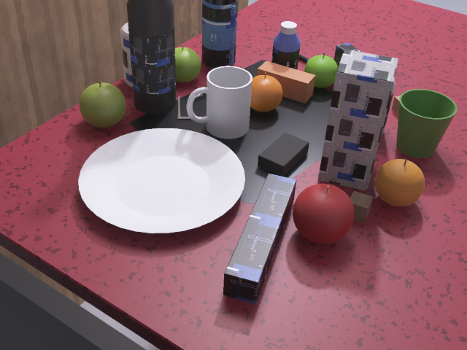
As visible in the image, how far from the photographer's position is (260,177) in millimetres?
908

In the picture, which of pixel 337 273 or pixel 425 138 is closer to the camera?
pixel 337 273

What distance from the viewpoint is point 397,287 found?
29.42 inches

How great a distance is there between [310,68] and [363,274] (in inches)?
18.53

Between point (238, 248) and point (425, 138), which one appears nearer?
point (238, 248)

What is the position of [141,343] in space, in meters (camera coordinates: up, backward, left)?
(-0.455, -1.573, 0.249)

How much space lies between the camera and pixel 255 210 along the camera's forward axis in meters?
0.789

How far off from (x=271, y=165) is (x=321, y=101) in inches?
9.44

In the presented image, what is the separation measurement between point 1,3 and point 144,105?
32.9 centimetres

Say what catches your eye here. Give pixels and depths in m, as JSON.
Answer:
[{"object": "cup", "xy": [422, 129], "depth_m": 0.919}, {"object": "mug", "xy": [225, 102], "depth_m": 0.939}]

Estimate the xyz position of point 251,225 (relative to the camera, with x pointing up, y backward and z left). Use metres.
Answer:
(-0.066, -0.765, -0.023)

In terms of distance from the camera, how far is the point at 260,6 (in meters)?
1.416

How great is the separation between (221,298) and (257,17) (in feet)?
2.730

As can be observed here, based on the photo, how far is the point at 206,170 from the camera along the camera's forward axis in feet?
2.979

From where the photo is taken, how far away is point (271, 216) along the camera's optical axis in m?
0.780

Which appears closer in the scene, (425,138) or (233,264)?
(233,264)

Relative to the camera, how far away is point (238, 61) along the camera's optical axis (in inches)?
47.14

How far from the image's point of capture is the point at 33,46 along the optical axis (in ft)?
3.818
